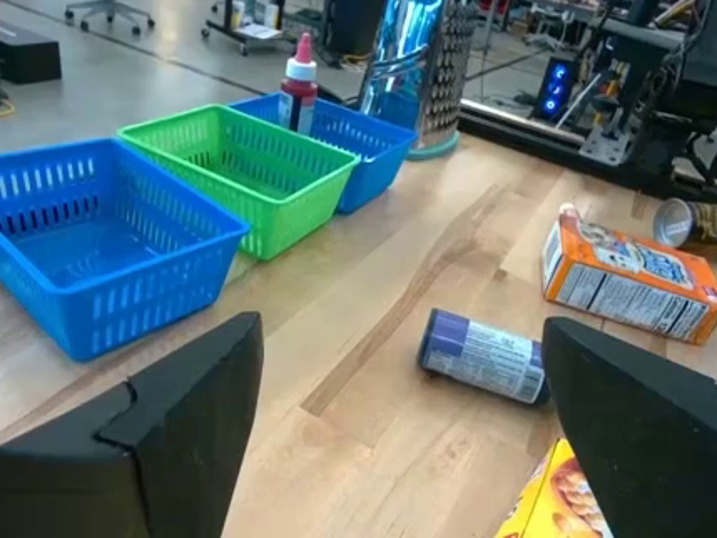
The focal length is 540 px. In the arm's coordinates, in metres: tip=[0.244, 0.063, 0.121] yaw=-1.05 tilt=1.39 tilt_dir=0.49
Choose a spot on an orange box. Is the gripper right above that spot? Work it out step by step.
Orange box: pixel (620, 278)
Spot straight below the gripper: below the picture
Error right in the picture ~ 0.226 m
Error up in the picture ~ 0.276 m
Picture right, in the arm's axes = (cos(yaw), sin(yaw)) = (cos(-1.05), sin(-1.05)) = (0.498, -0.867)
Picture up, in the arm's axes = (-sin(yaw), cos(yaw)) = (0.867, 0.498)
Move = error right * picture right + error up * picture up = 0.226 * (0.498, -0.867) + 0.276 * (0.867, 0.498) = (0.352, -0.058) m
New position = tip + move = (0.244, 0.063) + (0.352, -0.058) = (0.596, 0.005) m
Distance to move = sqrt(0.352**2 + (-0.058)**2) = 0.357 m
Lined up (within 0.02 m)? 0.357 >= 0.02, so no
